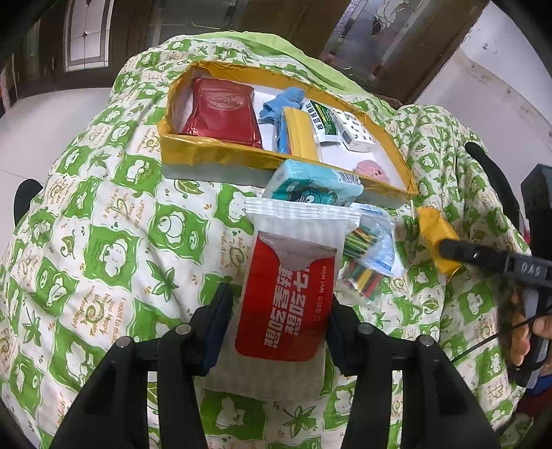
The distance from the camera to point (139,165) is 14.6 centimeters.
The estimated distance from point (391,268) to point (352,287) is 4.7 centimeters.
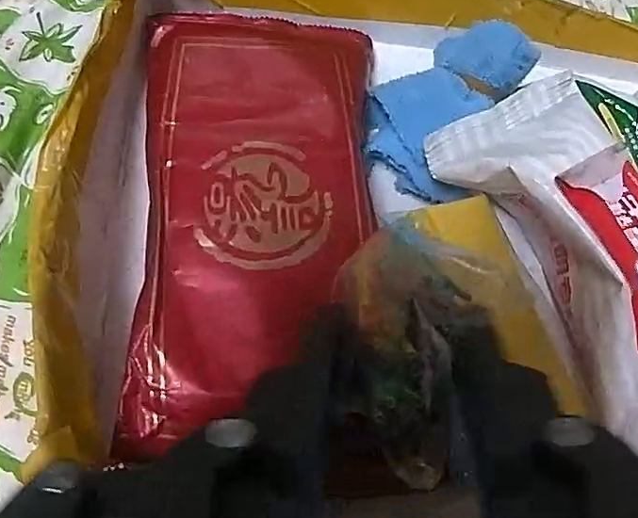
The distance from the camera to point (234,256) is 14.8 centimeters.
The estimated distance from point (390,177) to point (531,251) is 5.6 centimeters.
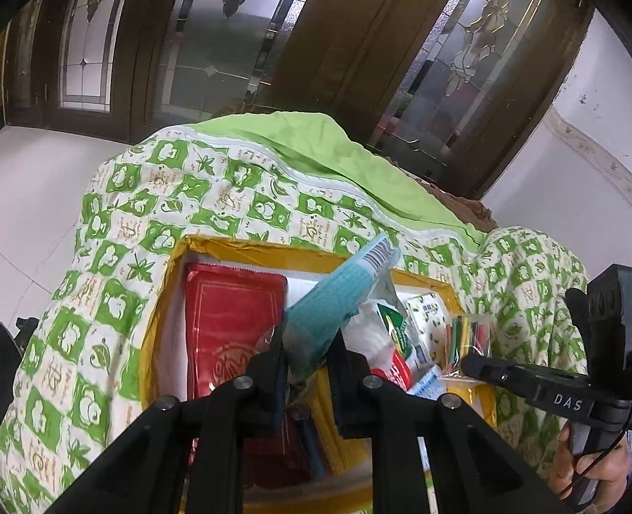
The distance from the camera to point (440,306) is 26.5 centimeters.
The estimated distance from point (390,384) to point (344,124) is 97.6 centimeters.
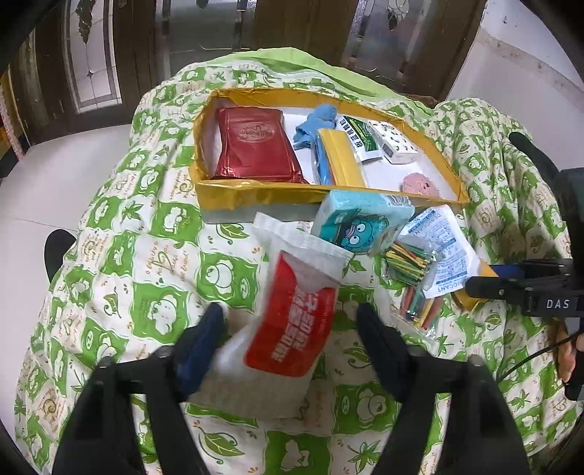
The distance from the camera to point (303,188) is 14.1 centimeters.
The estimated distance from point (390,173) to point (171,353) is 28.6 centimeters.
